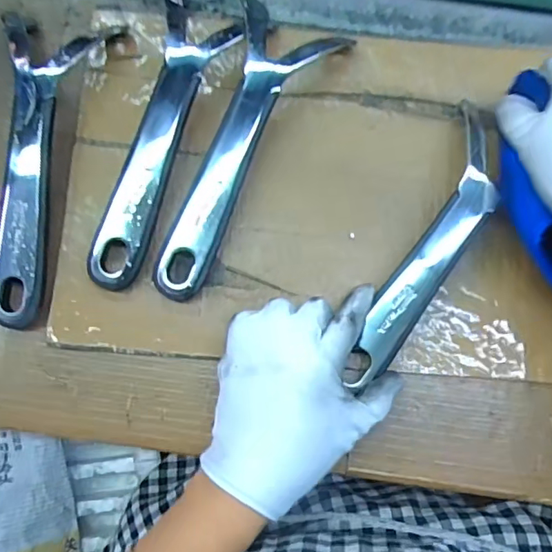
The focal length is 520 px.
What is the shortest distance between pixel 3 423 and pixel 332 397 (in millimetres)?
223

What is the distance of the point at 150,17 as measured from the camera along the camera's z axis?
39.8cm

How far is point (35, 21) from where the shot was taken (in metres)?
0.394

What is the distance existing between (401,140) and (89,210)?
0.226 m

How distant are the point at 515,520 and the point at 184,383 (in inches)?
9.65

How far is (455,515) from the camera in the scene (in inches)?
13.60

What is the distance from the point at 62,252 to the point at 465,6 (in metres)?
0.345

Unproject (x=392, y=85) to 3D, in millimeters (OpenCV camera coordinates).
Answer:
(86, -139, 391)

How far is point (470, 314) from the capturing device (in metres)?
0.354

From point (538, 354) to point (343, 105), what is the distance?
0.219 meters

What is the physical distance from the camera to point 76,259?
0.362 meters

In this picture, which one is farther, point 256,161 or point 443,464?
point 256,161

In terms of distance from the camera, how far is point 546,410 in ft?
1.114

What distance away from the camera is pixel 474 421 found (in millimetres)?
338

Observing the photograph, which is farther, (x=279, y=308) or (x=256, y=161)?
(x=256, y=161)

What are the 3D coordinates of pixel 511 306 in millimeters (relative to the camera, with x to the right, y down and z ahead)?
(162, 21, 354)

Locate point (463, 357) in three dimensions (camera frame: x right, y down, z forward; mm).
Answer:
(127, 56, 349)

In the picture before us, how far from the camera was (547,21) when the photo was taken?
39.8 centimetres

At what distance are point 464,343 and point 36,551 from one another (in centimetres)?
41.6

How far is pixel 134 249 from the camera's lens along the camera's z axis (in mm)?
347
